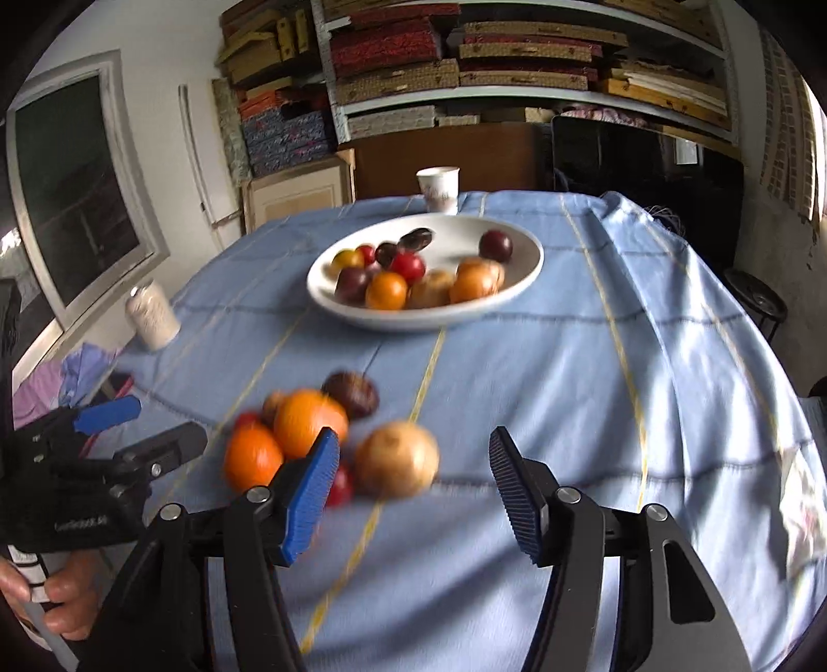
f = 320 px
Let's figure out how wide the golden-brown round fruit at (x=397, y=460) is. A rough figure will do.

roughly 2 inches

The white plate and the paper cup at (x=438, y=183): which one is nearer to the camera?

The white plate is closest.

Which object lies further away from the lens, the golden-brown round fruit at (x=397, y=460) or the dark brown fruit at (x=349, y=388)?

The dark brown fruit is farther.

